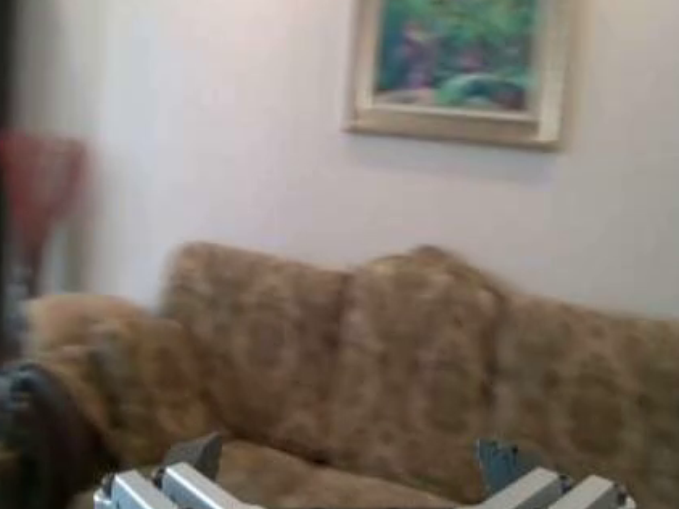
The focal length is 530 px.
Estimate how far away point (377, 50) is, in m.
2.136
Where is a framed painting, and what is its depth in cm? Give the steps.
Pixel: (460, 58)
Endpoints: (360, 12), (568, 29)
Apparent size = √((568 − 360)² + (29 − 12)²) = 209 px
Real size ≈ 79.1 cm
Distance = focal length × real size / apparent size = 530 × 79.1 / 209 = 200.6 cm
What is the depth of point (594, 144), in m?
1.910
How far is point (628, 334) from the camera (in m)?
1.615
